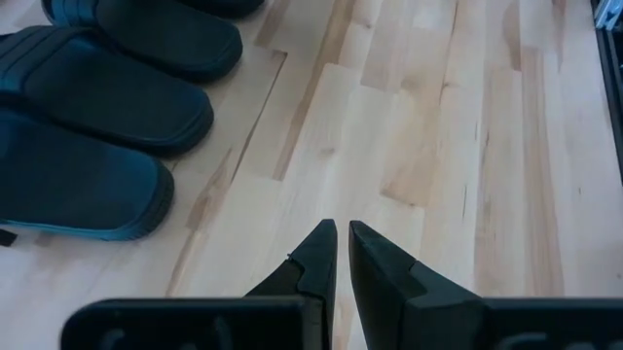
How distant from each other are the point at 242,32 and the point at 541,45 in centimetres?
37.8

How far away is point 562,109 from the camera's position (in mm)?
358

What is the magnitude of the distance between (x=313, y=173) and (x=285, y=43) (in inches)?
6.72

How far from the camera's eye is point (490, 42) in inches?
15.61

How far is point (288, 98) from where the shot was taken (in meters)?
0.33

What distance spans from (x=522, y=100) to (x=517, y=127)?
0.04m

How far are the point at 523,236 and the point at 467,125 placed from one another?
124 mm

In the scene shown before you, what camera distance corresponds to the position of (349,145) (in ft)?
1.03

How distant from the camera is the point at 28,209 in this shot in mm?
236

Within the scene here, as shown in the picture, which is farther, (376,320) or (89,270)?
(89,270)

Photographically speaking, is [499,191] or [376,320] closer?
[376,320]

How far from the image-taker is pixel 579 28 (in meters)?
0.42

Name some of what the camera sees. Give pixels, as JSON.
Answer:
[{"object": "shelf", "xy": [343, 236]}]

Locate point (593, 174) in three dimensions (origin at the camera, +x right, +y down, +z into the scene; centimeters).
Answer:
(28.9, -0.4, 32.3)

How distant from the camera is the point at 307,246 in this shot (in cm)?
8.2

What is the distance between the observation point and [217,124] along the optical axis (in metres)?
0.31

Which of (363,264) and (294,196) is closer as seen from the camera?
(363,264)

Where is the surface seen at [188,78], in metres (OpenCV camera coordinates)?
(-0.127, -0.101, 0.317)
